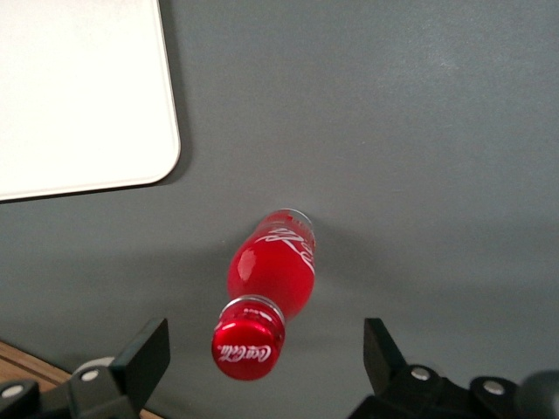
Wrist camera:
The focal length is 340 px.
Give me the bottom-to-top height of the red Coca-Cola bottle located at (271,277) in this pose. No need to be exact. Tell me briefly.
Its top is 175 millimetres up.
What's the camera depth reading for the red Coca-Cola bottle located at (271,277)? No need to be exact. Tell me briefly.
The depth is 168 millimetres.
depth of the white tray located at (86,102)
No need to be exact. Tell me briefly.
About 296 millimetres from the camera.
